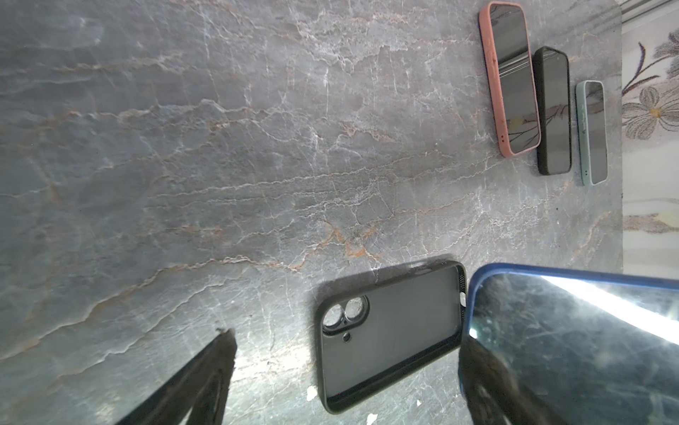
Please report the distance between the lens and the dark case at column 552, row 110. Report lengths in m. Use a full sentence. The distance between the lens and the dark case at column 552, row 110 is 0.305 meters.
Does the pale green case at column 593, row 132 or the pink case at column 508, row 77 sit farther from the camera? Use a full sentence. Of the two, the pale green case at column 593, row 132 and the pink case at column 508, row 77, the farther is the pale green case.
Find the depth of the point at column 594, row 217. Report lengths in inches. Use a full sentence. In camera coordinates, the point at column 594, row 217 has a depth of 15.7 inches.
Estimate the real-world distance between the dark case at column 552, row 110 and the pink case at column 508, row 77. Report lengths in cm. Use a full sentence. The dark case at column 552, row 110 and the pink case at column 508, row 77 sit about 10.2 centimeters from each other.
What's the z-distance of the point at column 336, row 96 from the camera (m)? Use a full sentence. The z-distance from the camera to the point at column 336, row 96 is 0.170 meters.
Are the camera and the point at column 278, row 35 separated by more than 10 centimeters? yep
